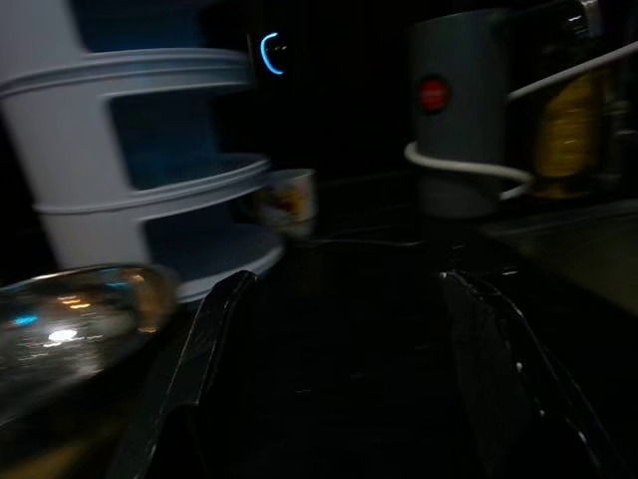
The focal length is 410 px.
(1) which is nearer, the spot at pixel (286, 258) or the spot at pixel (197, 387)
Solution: the spot at pixel (197, 387)
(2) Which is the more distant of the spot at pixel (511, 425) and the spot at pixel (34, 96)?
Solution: the spot at pixel (34, 96)
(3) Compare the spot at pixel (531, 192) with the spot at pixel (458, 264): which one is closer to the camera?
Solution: the spot at pixel (458, 264)
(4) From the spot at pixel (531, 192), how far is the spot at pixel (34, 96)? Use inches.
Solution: ~23.1 in
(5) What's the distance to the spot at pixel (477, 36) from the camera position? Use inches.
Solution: ~17.6 in
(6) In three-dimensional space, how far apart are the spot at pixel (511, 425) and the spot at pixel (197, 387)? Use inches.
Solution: ~2.1 in
